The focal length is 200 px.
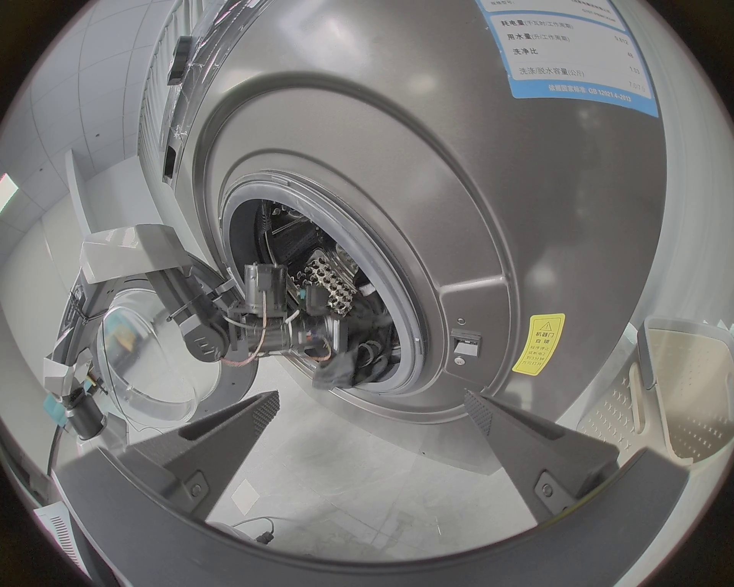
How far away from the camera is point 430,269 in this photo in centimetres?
11.7

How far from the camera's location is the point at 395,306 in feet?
0.47

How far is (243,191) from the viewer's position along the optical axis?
158 mm

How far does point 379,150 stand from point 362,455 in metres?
0.63

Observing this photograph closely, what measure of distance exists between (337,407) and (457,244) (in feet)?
1.79

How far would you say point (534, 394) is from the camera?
0.374 ft

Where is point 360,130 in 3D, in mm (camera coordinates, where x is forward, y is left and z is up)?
(83, 3, 82)

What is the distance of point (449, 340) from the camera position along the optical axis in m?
0.14

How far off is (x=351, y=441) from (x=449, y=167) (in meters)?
0.65

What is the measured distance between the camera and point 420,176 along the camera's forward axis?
8.4 centimetres

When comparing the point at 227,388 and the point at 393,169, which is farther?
the point at 227,388

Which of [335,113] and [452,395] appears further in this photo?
[452,395]

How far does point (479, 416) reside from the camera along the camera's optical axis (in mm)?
78

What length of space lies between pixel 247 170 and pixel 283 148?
6.1cm

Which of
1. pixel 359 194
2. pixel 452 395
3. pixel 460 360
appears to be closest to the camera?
pixel 359 194

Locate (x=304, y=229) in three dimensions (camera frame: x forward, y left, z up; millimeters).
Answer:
(518, 171, 176)

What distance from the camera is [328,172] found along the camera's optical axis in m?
0.11

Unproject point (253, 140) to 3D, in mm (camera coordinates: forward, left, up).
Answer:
(119, 89, 120)

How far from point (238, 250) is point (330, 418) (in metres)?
0.57

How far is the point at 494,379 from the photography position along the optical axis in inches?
5.19

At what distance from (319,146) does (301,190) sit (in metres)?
0.04

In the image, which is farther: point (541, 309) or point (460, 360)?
point (460, 360)

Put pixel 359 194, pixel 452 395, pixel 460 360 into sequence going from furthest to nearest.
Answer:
pixel 452 395, pixel 460 360, pixel 359 194
